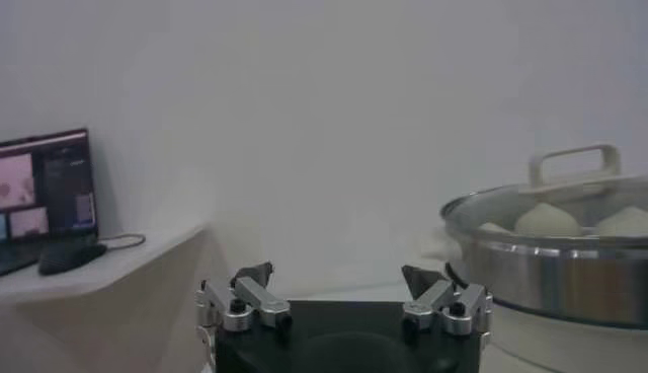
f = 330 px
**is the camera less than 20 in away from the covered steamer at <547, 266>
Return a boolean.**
True

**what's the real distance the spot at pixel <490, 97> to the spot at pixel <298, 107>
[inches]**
Approx. 15.9 in.

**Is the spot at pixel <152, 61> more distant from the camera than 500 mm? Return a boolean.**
True

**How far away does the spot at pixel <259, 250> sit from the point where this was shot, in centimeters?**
Approx. 78.0 cm.

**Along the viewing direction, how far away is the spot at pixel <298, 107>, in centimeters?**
Approx. 73.5 cm.

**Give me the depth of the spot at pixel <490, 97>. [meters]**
Approx. 0.679 m.

